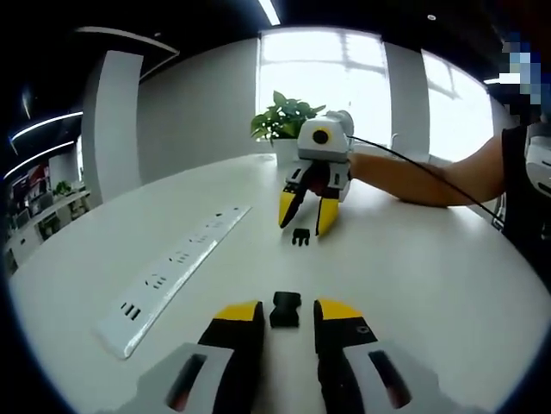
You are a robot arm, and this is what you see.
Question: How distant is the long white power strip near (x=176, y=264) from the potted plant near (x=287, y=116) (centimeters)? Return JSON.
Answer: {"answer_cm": 79.1}

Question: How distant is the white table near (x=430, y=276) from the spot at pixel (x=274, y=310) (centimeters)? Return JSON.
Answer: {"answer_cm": 16.1}

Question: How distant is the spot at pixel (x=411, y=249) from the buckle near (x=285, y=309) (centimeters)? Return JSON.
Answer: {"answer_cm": 17.3}

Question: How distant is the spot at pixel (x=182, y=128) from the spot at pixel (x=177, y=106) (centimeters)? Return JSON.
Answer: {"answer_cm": 40.7}

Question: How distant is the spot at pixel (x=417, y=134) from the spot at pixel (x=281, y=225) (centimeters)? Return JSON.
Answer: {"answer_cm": 256.1}

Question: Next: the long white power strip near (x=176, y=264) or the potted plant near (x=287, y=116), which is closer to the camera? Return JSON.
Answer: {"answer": "long white power strip"}

